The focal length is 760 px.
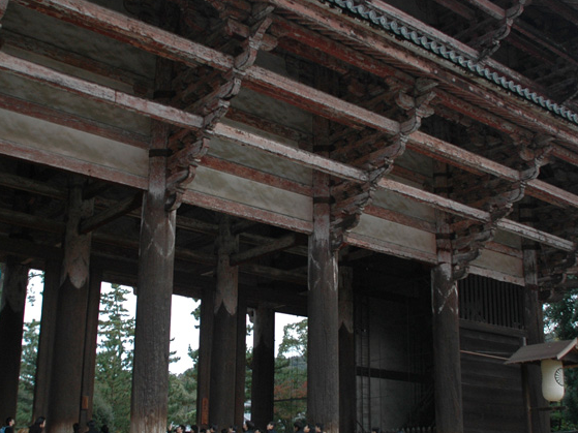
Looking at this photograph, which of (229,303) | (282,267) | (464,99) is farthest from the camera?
(282,267)

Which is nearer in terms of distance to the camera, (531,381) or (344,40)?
(344,40)

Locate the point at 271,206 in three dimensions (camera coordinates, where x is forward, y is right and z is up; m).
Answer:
(13.24, -0.31, 0.18)

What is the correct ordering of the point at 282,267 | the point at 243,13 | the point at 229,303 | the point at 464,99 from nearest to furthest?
the point at 243,13 < the point at 464,99 < the point at 229,303 < the point at 282,267

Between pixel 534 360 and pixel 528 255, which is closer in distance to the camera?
pixel 534 360

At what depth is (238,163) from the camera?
13.0 metres

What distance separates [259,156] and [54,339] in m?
5.19

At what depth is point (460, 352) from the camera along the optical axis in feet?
49.5

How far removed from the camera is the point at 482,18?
614 inches

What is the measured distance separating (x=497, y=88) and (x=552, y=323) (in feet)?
80.6

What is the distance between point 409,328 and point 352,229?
5.33 m

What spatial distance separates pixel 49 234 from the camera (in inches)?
580

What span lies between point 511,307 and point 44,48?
36.3 ft

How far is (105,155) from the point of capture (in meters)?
11.4

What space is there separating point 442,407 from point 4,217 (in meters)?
8.91

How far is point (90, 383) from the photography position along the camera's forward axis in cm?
1464

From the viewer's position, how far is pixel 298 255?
1876cm

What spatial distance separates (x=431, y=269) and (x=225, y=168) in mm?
5164

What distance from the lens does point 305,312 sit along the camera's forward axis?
1846 centimetres

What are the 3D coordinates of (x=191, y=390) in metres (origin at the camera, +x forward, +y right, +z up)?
(36.83, -4.75, -8.48)

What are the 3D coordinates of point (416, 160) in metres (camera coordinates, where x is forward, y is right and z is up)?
(15.83, 2.61, 1.14)

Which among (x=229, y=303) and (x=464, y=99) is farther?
(x=229, y=303)

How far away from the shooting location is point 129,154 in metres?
11.7
